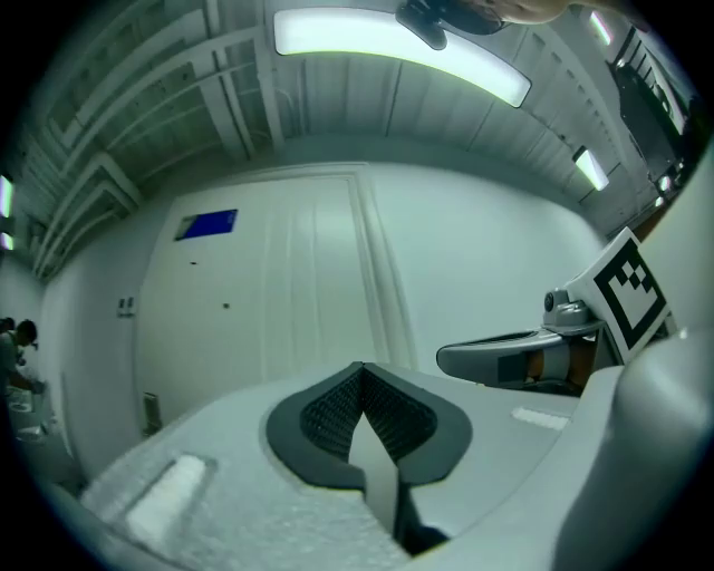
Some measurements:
the spot at pixel <412, 315> depth value ... 475 mm
farther target (the spot at pixel <326, 180>, the spot at pixel <281, 251>) ... the spot at pixel <326, 180>
more distant of the spot at pixel <364, 191> / the spot at pixel <407, 302> ... the spot at pixel <364, 191>
depth reading for the spot at pixel <431, 332> ... 461 mm
camera depth of the spot at pixel <451, 260> ... 563 mm
